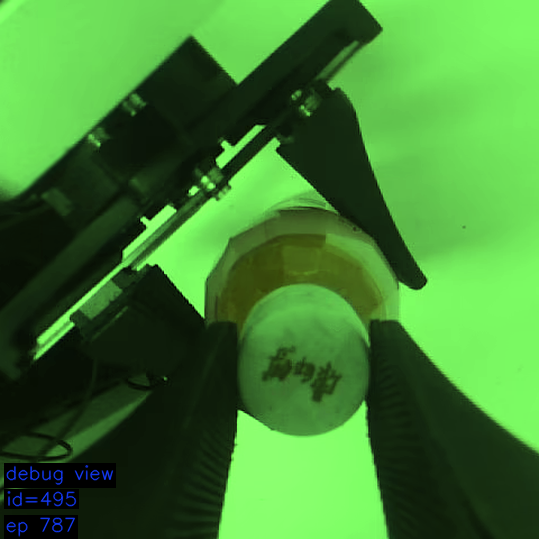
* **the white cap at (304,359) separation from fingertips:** 0.007 m
